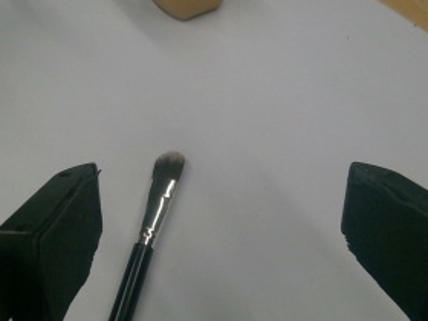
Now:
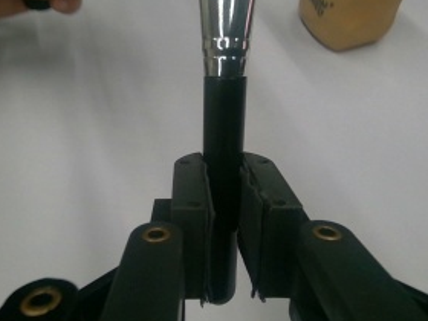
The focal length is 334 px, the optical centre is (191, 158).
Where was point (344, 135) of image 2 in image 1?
[197, 94]
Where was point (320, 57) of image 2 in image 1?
[169, 27]
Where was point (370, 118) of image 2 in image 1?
[219, 75]
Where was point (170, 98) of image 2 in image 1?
[21, 85]
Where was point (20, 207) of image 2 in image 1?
out of view
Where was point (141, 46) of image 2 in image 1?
out of view
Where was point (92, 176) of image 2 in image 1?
out of view
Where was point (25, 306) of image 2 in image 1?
on the gripper
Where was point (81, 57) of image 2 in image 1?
out of view
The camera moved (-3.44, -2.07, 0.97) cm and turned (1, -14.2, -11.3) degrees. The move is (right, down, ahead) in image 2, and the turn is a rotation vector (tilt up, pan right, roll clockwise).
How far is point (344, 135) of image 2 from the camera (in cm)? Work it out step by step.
In image 1: (197, 94)
Lens distortion: small
Without the rotation = (197, 94) rotated by (-1, 14.2, 11.3) degrees = (294, 108)
Shift in x = 294 − 344 = -50 px
Pixels from centre = 294 − 191 = 103 px
Depth = (focal length × move right − pixels from centre × move ahead) ÷ shift = (334 × (-3.44) − 103 × 0.97) ÷ (-50) = (-1148.96 − 99.91) ÷ (-50) = -1248.87 ÷ (-50) = 25.0 cm
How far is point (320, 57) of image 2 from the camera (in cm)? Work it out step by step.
In image 1: (169, 27)
Lens distortion: small
Without the rotation = (169, 27) rotated by (-1, 14.2, 11.3) degrees = (278, 37)
Shift in x = 278 − 320 = -42 px
Pixels from centre = 278 − 191 = 87 px
Depth = (focal length × move right − pixels from centre × move ahead) ÷ shift = (334 × (-3.44) − 87 × 0.97) ÷ (-42) = (-1148.96 − 84.39) ÷ (-42) = -1233.35 ÷ (-42) = 29.4 cm
